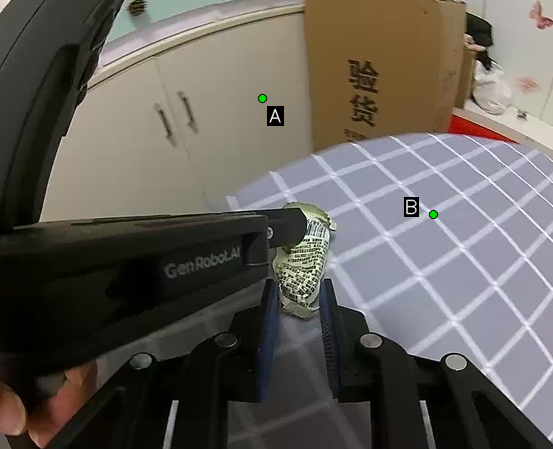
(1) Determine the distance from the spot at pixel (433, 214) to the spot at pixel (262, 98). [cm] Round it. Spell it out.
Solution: seventy-eight centimetres
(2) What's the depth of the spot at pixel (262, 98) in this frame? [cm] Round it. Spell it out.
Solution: eighty-two centimetres
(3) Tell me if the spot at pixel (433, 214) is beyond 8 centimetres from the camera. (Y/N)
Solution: Y
